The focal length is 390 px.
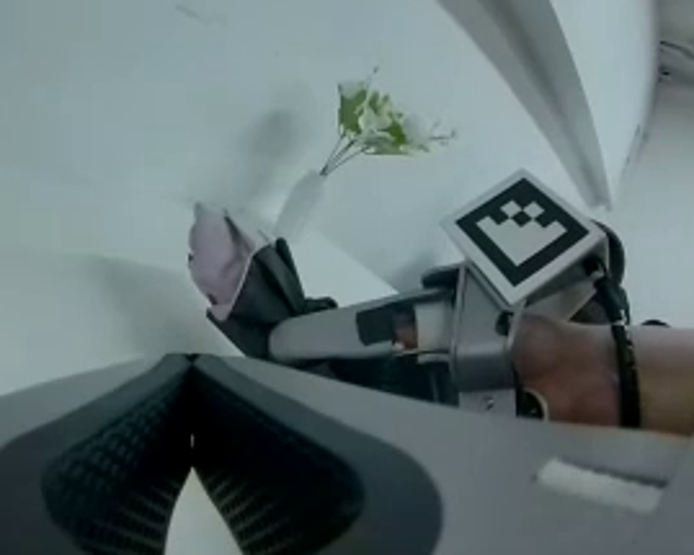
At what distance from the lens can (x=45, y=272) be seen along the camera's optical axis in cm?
26.3

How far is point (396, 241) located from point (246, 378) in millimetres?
1067

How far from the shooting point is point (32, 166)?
0.376m

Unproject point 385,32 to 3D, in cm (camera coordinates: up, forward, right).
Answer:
(46.3, 69.5, 10.7)

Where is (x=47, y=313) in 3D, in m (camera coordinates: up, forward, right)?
(-0.040, 0.234, -0.210)

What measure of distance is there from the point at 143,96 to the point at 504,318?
48.8 cm

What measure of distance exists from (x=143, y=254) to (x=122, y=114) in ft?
0.712

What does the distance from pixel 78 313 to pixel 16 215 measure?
6.01 inches

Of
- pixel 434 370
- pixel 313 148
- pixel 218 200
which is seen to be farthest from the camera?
pixel 313 148

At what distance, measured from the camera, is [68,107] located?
1.211 ft

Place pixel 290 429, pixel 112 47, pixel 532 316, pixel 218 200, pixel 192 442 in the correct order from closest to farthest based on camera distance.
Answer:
pixel 290 429 < pixel 192 442 < pixel 532 316 < pixel 112 47 < pixel 218 200

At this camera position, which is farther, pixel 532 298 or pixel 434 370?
pixel 434 370

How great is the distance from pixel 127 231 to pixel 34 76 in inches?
9.20

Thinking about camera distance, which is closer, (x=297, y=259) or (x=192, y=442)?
(x=192, y=442)

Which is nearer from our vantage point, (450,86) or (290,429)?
(290,429)

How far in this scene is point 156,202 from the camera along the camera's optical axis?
51.4cm

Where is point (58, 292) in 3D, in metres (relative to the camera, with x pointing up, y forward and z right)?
(-0.025, 0.257, -0.222)

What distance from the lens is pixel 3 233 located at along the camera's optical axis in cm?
26.3

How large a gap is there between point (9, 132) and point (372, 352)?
478 millimetres

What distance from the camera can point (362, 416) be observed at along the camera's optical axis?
0.090m

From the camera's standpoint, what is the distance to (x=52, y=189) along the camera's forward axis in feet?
1.224

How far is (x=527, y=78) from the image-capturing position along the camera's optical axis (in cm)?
128.3

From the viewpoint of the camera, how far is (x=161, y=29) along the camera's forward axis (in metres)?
0.399
